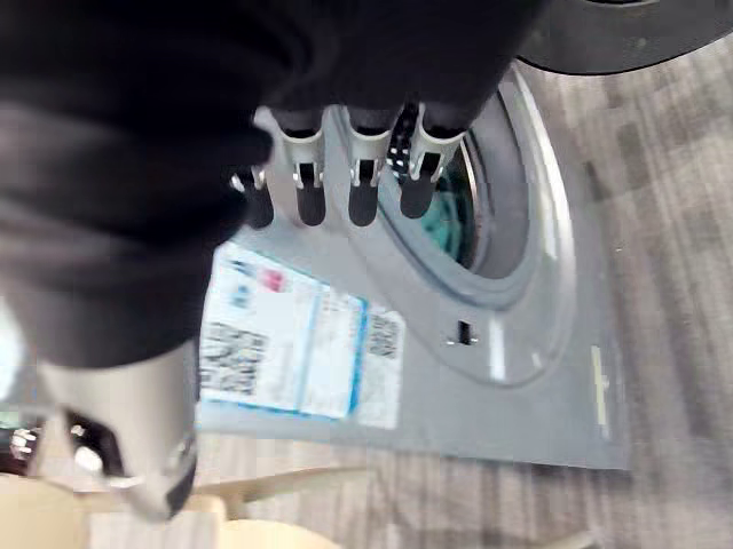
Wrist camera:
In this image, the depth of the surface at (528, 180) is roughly 0.484 m.
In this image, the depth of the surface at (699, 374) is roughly 0.503 m.
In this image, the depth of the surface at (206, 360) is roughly 0.135 m.
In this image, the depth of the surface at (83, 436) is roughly 0.062 m.
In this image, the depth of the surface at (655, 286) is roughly 0.569 m.
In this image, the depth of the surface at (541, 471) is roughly 0.581 m.
